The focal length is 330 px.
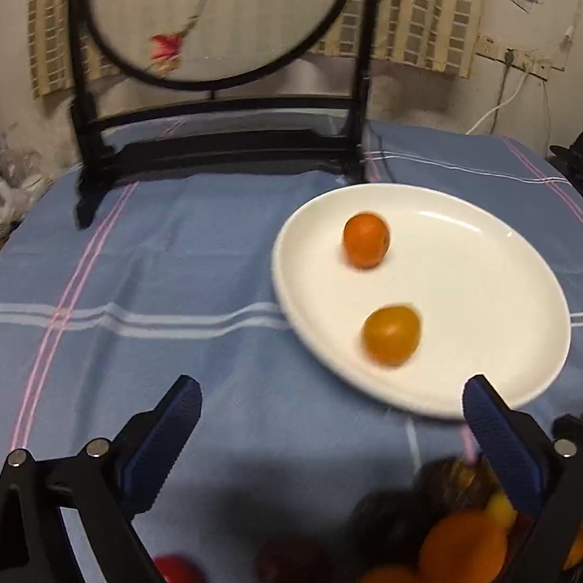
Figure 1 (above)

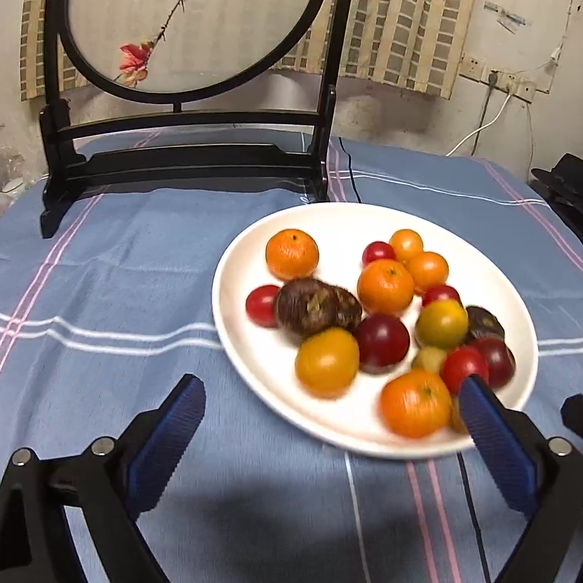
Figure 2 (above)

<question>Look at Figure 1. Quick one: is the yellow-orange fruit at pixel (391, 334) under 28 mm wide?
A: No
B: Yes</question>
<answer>A</answer>
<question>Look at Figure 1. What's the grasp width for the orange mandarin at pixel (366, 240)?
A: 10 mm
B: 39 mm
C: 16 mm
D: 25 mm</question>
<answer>B</answer>
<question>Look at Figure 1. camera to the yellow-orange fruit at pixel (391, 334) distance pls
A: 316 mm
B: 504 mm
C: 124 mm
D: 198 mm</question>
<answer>D</answer>
